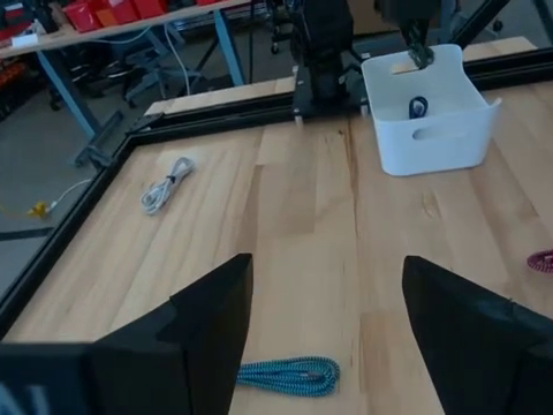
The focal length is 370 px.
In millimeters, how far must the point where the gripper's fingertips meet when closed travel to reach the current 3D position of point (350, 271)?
269

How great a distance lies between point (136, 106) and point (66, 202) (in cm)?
127.4

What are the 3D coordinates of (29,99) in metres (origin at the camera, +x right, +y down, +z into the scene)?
(-2.764, -1.209, 4.351)

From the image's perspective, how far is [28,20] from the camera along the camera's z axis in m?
2.376

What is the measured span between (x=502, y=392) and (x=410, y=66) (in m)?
0.559

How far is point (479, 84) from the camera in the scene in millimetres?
553

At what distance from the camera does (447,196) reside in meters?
0.410

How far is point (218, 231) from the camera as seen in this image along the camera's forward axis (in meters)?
0.466

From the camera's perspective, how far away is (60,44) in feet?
7.162

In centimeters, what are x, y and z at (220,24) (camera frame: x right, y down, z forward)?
(-33.6, -110.9, 229.4)

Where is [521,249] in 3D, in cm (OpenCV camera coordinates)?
(23.1, 4.0, 33.4)

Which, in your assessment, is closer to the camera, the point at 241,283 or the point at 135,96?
the point at 241,283

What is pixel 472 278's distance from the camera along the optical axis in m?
0.325

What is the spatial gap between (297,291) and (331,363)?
85 mm

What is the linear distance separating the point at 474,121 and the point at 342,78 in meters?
0.254

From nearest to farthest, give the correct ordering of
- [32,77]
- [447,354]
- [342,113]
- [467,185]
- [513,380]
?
[513,380]
[447,354]
[467,185]
[342,113]
[32,77]

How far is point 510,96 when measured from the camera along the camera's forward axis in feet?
1.728

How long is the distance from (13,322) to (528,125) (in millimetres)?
674

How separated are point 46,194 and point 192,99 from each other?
2.266 meters

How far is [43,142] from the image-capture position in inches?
130.42

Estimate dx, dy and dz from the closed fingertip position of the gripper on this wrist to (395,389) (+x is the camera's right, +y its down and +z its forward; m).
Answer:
(0.073, 0.117, 0.165)

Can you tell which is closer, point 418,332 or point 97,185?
point 418,332

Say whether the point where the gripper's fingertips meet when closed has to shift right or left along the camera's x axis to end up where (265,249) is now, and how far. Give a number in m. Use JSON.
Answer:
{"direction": "left", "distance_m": 0.029}

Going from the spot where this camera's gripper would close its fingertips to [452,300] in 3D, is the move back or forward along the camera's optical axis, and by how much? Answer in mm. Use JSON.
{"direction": "back", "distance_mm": 32}

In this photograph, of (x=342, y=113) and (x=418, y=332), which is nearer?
(x=418, y=332)

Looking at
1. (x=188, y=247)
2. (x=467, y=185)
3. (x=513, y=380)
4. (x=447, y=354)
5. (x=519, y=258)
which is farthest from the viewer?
(x=188, y=247)

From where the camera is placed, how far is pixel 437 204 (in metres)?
0.405
